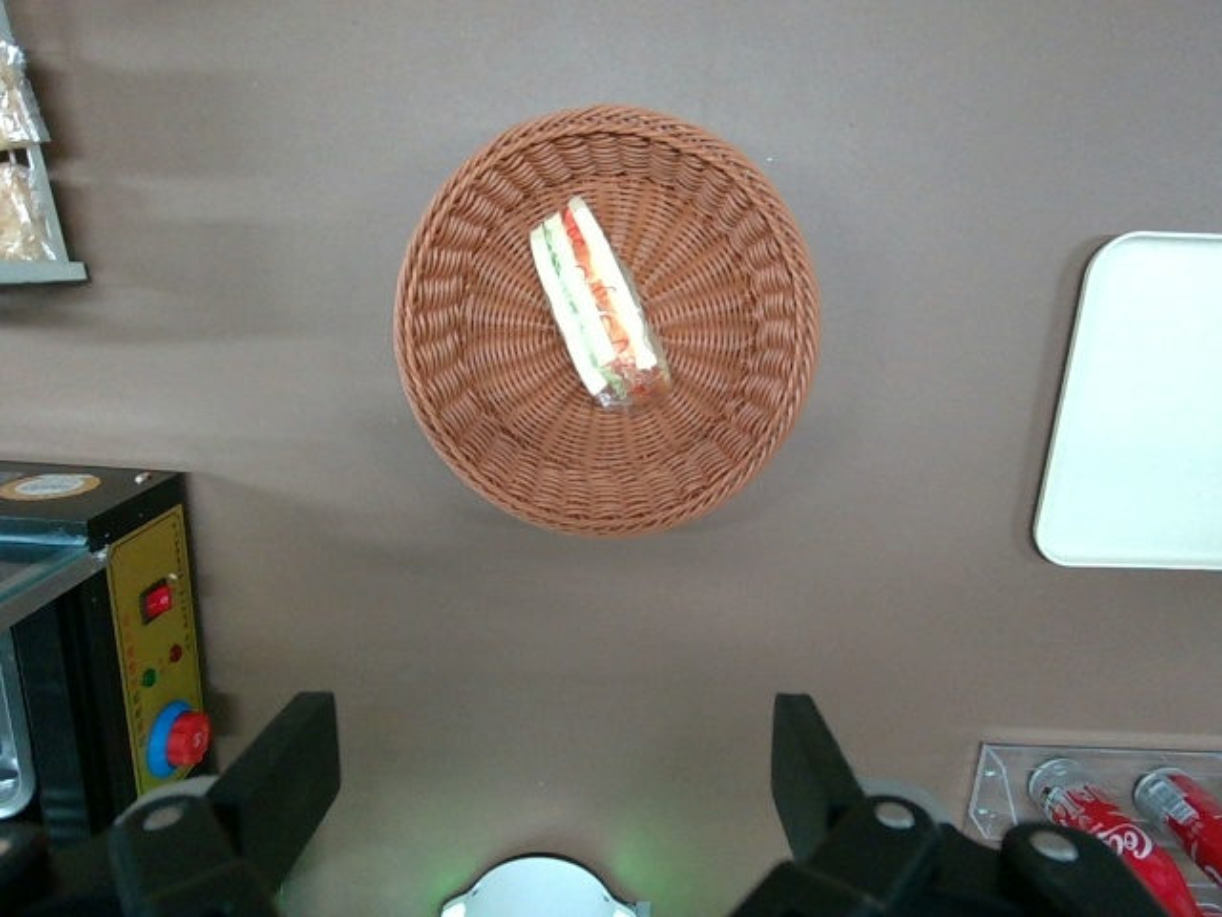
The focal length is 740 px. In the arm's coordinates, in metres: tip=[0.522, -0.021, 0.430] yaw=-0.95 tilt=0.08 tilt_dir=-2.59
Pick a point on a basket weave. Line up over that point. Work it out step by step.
Basket weave: at (690, 214)
Spot straight below the gripper: (599, 402)
Gap right in the image ≈ 0.069 m
Gap up in the image ≈ 0.135 m
Image right, in the arm's axes = (cos(yaw), sin(yaw)) = (cos(-0.95), sin(-0.95)) = (0.582, -0.813)
Image up, in the arm's axes = (-sin(yaw), cos(yaw)) = (0.813, 0.582)
Move = gap right × image right + gap up × image up = 0.069 × (0.582, -0.813) + 0.135 × (0.813, 0.582) = (0.150, 0.022) m
Target = tip + move = (0.522, -0.021) + (0.150, 0.022) = (0.672, 0.001) m
Distance to move = √(0.150² + 0.022²) = 0.152 m
Lined up before moving (within 0.02 m)? 0.152 ≥ 0.02, so no
